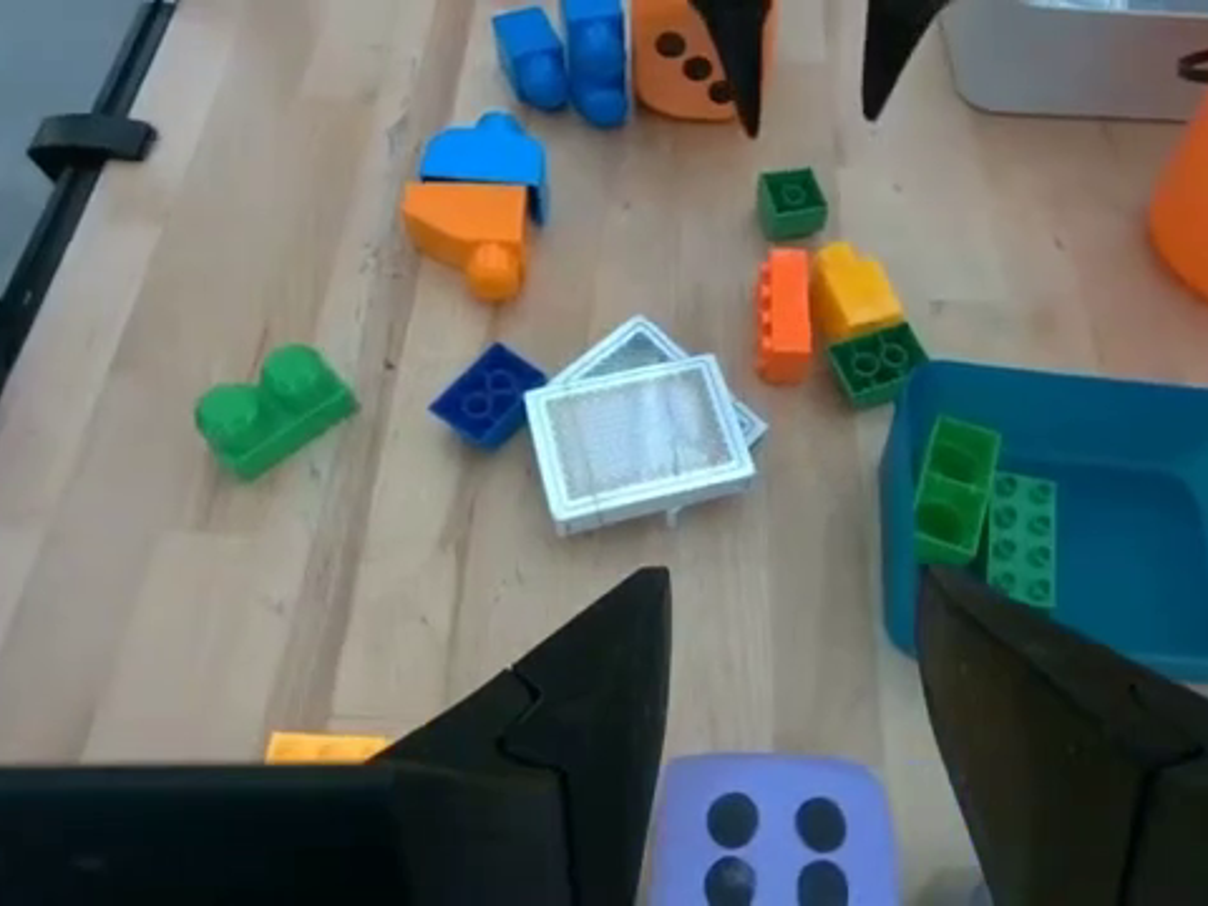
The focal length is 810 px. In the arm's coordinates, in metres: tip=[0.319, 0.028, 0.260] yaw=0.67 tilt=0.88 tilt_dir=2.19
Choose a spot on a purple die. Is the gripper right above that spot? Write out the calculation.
Purple die: at (771, 819)
Spot straight below the gripper: (714, 789)
Gap right in the picture ≈ 0.018 m
Gap up in the picture ≈ -0.009 m
Picture right, in the arm's axes = (cos(yaw), sin(yaw)) = (cos(0.67), sin(0.67)) = (0.784, 0.621)
Picture up, in the arm's axes = (-sin(yaw), cos(yaw)) = (-0.621, 0.784)
Move = gap right · picture right + gap up · picture up = 0.018 · (0.784, 0.621) + (-0.009) · (-0.621, 0.784) = (0.020, 0.004) m
Goal = tip + move = (0.319, 0.028) + (0.020, 0.004) = (0.339, 0.032) m
Distance to move = √(0.020² + 0.004²) = 0.02040 m
Lined up (within 0.02 m)? 0.02040 ≥ 0.02, so no
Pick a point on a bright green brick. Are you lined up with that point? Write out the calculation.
Bright green brick: at (1023, 557)
Spot straight below the gripper: (714, 789)
Gap right in the picture ≈ 0.145 m
Gap up in the picture ≈ 0.107 m
Picture right, in the arm's axes = (cos(yaw), sin(yaw)) = (cos(0.67), sin(0.67)) = (0.784, 0.621)
Picture up, in the arm's axes = (-sin(yaw), cos(yaw)) = (-0.621, 0.784)
Move = gap right · picture right + gap up · picture up = 0.145 · (0.784, 0.621) + 0.107 · (-0.621, 0.784) = (0.047, 0.174) m
Goal = tip + move = (0.319, 0.028) + (0.047, 0.174) = (0.366, 0.202) m
Distance to move = √(0.047² + 0.174²) = 0.180 m
Lined up (within 0.02 m)? 0.180 ≥ 0.02, so no
